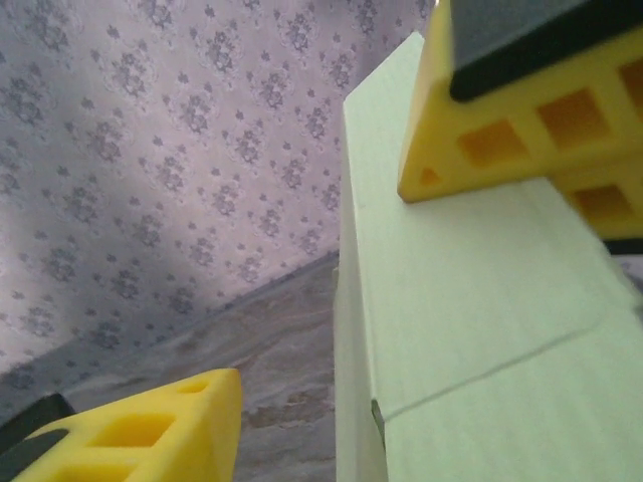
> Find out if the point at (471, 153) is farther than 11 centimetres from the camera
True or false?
false
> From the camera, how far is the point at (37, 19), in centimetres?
41.3
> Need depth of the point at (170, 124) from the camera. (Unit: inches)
20.2
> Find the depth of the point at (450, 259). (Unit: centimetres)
7.3
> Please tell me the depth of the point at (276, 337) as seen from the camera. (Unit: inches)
22.1
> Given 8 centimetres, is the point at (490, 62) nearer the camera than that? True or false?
true
